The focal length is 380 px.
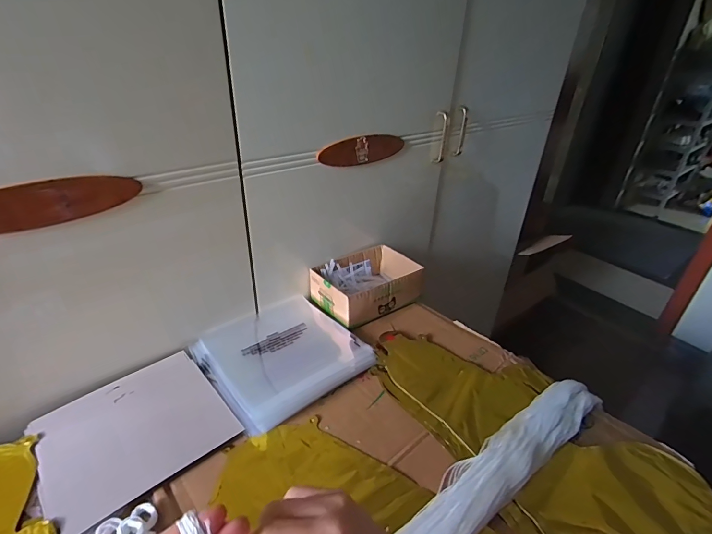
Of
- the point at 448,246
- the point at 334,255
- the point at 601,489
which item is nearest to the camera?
the point at 601,489

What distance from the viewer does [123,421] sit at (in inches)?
19.29

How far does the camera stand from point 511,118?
1.112 meters

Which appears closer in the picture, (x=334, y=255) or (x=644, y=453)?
(x=644, y=453)

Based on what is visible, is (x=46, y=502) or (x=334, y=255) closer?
(x=46, y=502)

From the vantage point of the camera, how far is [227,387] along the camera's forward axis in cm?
53.8

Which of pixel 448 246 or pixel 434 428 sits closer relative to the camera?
pixel 434 428

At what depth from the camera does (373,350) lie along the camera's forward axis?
0.618 m

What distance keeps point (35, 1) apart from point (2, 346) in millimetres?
493

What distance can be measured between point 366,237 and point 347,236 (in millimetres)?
43

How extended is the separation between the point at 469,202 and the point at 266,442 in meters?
1.077

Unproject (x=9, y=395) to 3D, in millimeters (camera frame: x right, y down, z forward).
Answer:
(-470, 175, 523)

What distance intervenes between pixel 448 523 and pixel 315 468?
0.158 metres

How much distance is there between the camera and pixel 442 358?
24.39 inches

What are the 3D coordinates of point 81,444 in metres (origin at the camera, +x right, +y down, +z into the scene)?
(-0.328, 0.213, 0.460)

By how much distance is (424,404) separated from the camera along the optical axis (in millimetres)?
540

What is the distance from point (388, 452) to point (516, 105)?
100.9 centimetres

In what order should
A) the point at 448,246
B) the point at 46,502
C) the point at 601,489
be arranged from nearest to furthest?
the point at 46,502 → the point at 601,489 → the point at 448,246

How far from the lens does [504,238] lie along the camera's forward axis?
1.309 metres

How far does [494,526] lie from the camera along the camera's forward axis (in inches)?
16.33

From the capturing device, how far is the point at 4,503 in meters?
0.407

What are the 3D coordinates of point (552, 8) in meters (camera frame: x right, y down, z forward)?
(0.464, -0.609, 0.901)

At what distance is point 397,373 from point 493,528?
231 millimetres
